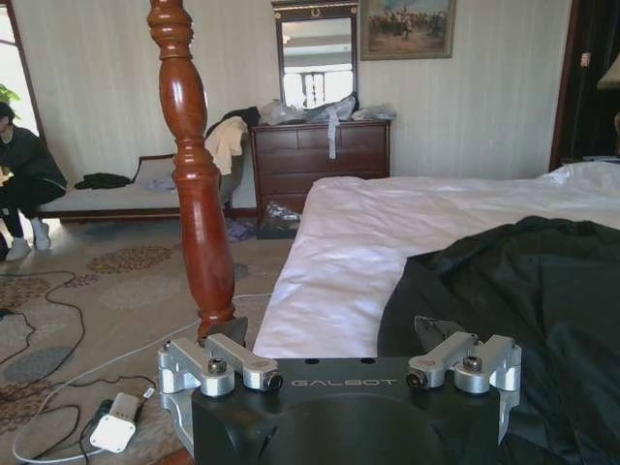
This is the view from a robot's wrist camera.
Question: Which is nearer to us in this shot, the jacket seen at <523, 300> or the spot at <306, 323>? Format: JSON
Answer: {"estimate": "jacket seen at <523, 300>"}

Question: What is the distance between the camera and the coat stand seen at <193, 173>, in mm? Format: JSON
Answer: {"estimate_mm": 711}

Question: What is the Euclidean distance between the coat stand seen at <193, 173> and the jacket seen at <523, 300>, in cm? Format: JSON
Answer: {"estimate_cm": 57.4}

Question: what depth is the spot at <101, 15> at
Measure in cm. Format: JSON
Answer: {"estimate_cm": 345.2}

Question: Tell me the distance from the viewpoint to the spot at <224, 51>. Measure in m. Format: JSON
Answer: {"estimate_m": 3.488}

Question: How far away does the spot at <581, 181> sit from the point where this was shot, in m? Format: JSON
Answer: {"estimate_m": 1.578}

